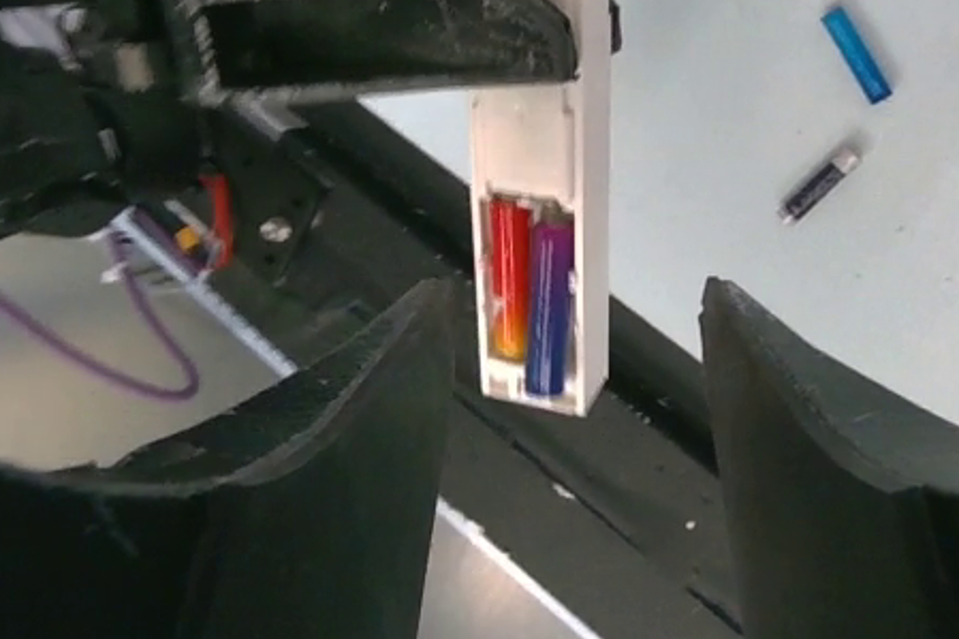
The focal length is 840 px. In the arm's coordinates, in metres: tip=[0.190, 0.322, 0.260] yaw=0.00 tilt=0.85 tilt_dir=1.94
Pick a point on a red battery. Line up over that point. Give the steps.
Red battery: at (511, 221)
Spot straight below the gripper: (793, 181)
Offset right in the picture ≈ -0.034 m
Offset up in the picture ≈ 0.007 m, after correcting for the viewing angle (in raw pixels, the point is below the landing spot)
Picture right, in the arm's axes = (cos(yaw), sin(yaw)) = (cos(0.00), sin(0.00)) = (1.000, 0.000)
Picture up, in the arm's axes = (-sin(yaw), cos(yaw)) = (0.000, 1.000)
Move = offset right · picture right + offset up · picture up = -0.034 · (1.000, 0.000) + 0.007 · (0.000, 1.000) = (-0.034, 0.007) m
Target = tip + move = (0.190, 0.322) + (-0.034, 0.007) = (0.156, 0.329) m
Distance to move = √((-0.034)² + 0.007²) = 0.035 m
Already lined up (within 0.02 m)? 0.035 ≥ 0.02, so no
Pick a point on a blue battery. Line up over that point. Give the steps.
Blue battery: at (838, 22)
Spot straight below the gripper: (793, 181)
Offset right in the picture ≈ 0.019 m
Offset up in the picture ≈ 0.068 m
Picture right, in the arm's axes = (cos(yaw), sin(yaw)) = (cos(0.00), sin(0.00)) = (1.000, 0.000)
Picture up, in the arm's axes = (-sin(yaw), cos(yaw)) = (0.000, 1.000)
Move = offset right · picture right + offset up · picture up = 0.019 · (1.000, 0.000) + 0.068 · (0.000, 1.000) = (0.019, 0.068) m
Target = tip + move = (0.190, 0.322) + (0.019, 0.068) = (0.209, 0.390) m
Distance to move = √(0.019² + 0.068²) = 0.071 m
Already lined up (within 0.02 m)? 0.071 ≥ 0.02, so no
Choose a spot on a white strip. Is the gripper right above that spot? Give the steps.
White strip: at (473, 531)
Spot straight below the gripper: (793, 181)
Offset right in the picture ≈ -0.172 m
Offset up in the picture ≈ -0.201 m
Picture right, in the arm's axes = (cos(yaw), sin(yaw)) = (cos(0.00), sin(0.00)) = (1.000, 0.000)
Picture up, in the arm's axes = (-sin(yaw), cos(yaw)) = (0.000, 1.000)
Move = offset right · picture right + offset up · picture up = -0.172 · (1.000, 0.000) + (-0.201) · (0.000, 1.000) = (-0.172, -0.201) m
Target = tip + move = (0.190, 0.322) + (-0.172, -0.201) = (0.018, 0.121) m
Distance to move = √((-0.172)² + (-0.201)²) = 0.265 m
Lined up (within 0.02 m)? 0.265 ≥ 0.02, so no
